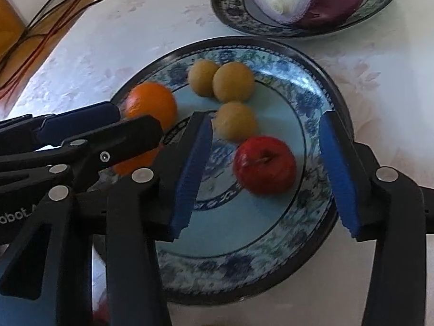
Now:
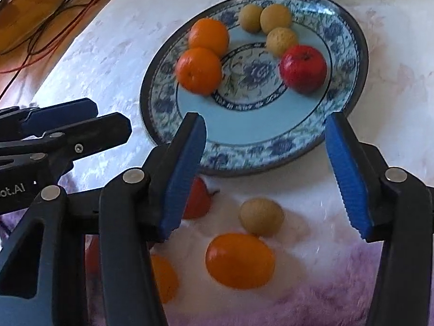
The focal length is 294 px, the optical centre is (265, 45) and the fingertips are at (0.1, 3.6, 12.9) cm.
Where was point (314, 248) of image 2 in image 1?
out of view
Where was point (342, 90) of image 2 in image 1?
[317, 196]
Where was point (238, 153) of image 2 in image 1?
[187, 268]
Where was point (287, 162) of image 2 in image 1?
[242, 295]
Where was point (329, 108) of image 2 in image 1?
[299, 219]
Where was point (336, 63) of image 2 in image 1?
[312, 151]
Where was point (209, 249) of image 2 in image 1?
out of view
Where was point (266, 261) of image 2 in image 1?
out of view
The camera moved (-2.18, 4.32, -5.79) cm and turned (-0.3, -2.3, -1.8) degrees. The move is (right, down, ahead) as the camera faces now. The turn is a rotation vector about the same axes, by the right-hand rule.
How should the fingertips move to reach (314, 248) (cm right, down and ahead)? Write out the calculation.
Match in image 1: out of view, so can't triangulate
Estimated depth: about 12.5 cm
Right of the camera: about 2.6 cm
Down from the camera: about 10.6 cm
Offset = (right, down, depth) - fingertips = (2.6, 10.6, 12.5) - (0.1, 3.6, 12.9) = (2.5, 7.0, -0.4) cm
Between the fingers? no
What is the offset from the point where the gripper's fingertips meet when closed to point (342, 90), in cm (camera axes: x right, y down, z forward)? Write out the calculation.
Match in image 1: (317, 196)
Lens distortion: too large to triangulate
Estimated depth: about 18.3 cm
Right of the camera = (x - centre x) * depth / focal length = (342 - 265) * 18.3 / 294 = 4.8 cm
Down from the camera = (y - centre y) * depth / focal length = (90 - 45) * 18.3 / 294 = 2.8 cm
Offset = (right, down, depth) - fingertips = (4.8, 2.8, 18.3) - (0.1, 3.6, 12.9) = (4.7, -0.8, 5.4) cm
Between the fingers? no
